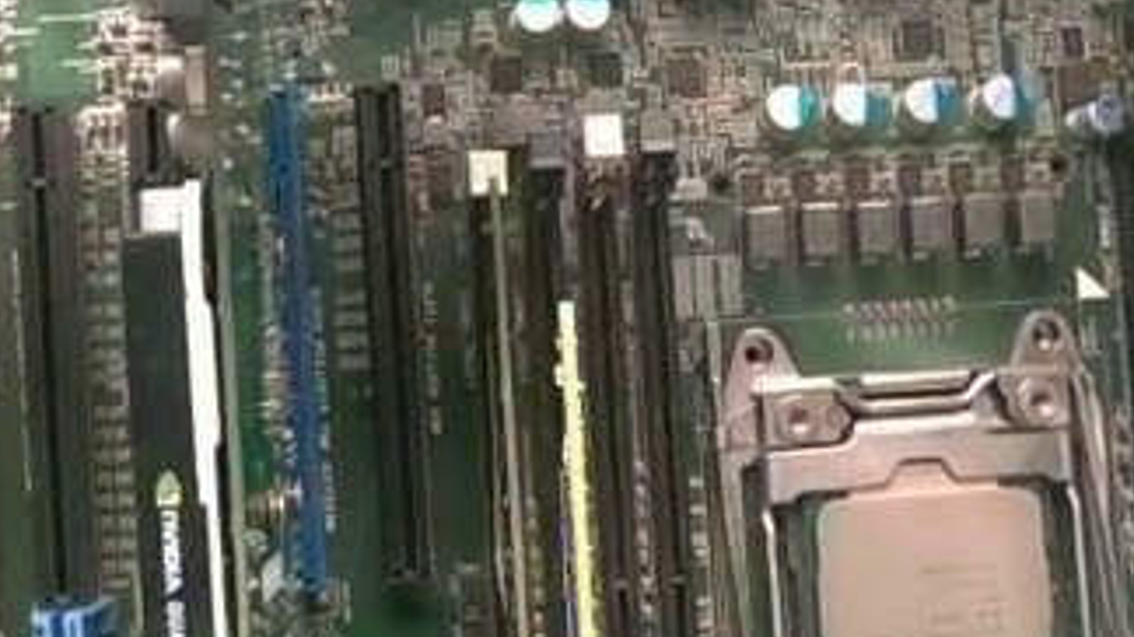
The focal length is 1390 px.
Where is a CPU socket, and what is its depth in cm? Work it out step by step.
Location: (925, 603)
Endpoints: (723, 604), (1114, 589)
Apparent span = √((1114 − 723)² + (604 − 589)²) = 391 px
Physical span ≈ 7.5 cm
Depth = focal length × physical span ÷ apparent span = 1390 × 7.5 ÷ 391 = 26.7 cm
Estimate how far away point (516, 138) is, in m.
0.26
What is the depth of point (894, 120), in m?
0.26
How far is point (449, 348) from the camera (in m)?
0.26
